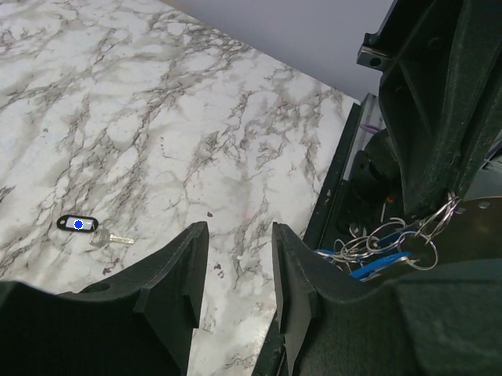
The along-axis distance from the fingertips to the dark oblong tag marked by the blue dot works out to 14 centimeters.
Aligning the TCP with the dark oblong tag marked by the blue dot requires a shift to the left.
